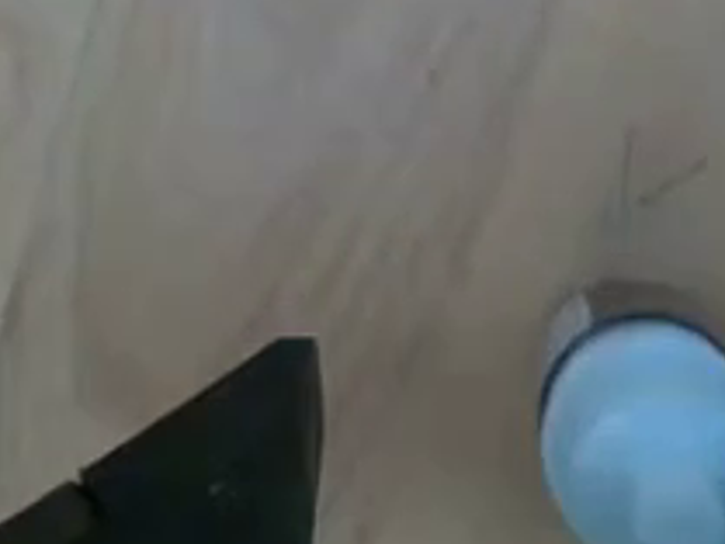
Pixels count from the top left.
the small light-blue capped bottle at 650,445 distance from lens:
0.08 m
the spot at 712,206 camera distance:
0.12 m
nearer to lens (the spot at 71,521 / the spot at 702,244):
The spot at 71,521
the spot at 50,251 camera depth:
0.13 m
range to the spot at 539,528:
0.12 m
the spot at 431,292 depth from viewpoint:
0.12 m
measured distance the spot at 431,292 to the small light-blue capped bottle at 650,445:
0.05 m
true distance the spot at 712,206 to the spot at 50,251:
0.07 m
